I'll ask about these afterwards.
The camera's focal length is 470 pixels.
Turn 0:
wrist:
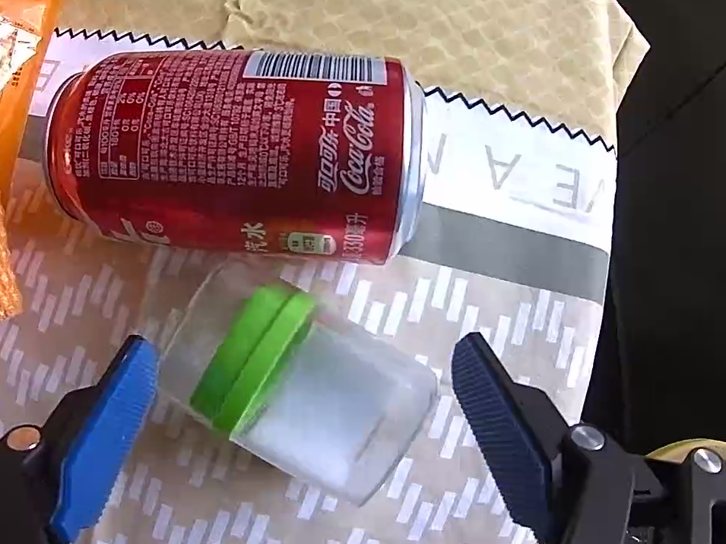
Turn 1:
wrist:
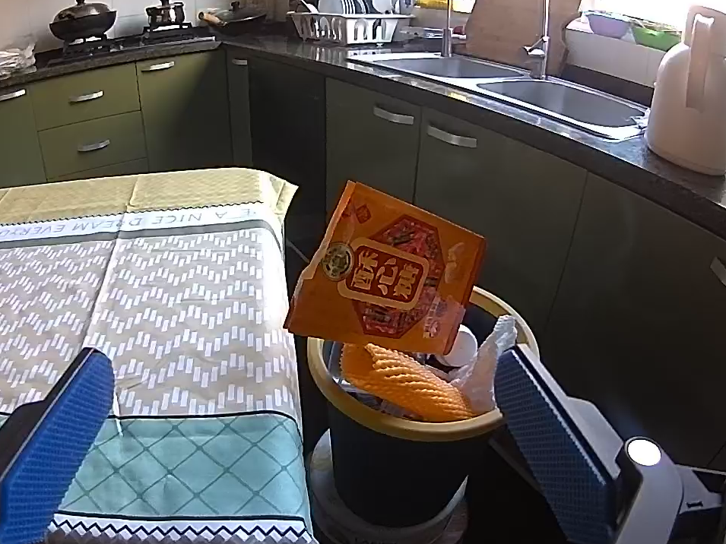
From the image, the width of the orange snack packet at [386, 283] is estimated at 115mm.
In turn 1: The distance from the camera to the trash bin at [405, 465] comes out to 398mm.
